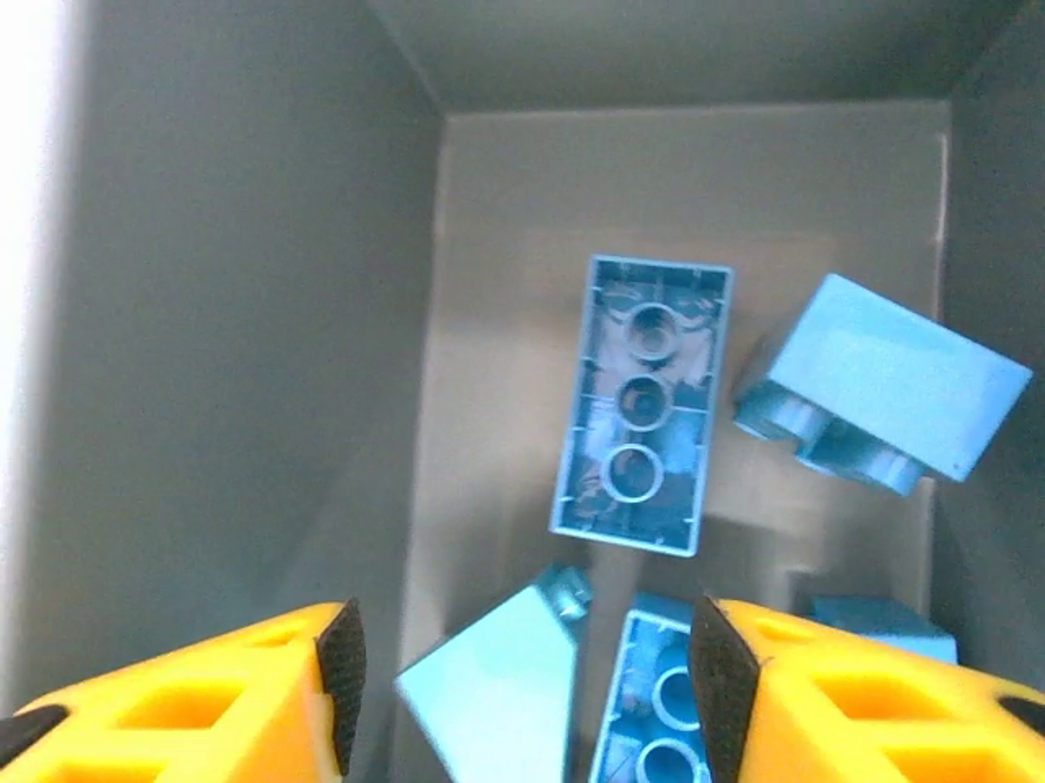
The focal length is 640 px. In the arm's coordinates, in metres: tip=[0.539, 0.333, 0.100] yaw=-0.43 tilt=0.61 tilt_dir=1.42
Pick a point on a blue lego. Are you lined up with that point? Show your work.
Blue lego: pixel (632, 472)
Going straight down, the gripper lands at: (572, 573)
Gap right in the image ≈ 0.014 m
Gap up in the image ≈ 0.024 m
Image right, in the arm's axes = (cos(yaw), sin(yaw)) = (cos(-0.43), sin(-0.43)) = (0.909, -0.417)
Image up, in the arm's axes = (-sin(yaw), cos(yaw)) = (0.417, 0.909)
Move = gap right × image right + gap up × image up = 0.014 × (0.909, -0.417) + 0.024 × (0.417, 0.909) = (0.023, 0.016) m
Target = tip + move = (0.539, 0.333) + (0.023, 0.016) = (0.562, 0.349) m
Distance to move = √(0.023² + 0.016²) = 0.028 m
Lined up (within 0.02 m)? 0.028 ≥ 0.02, so no
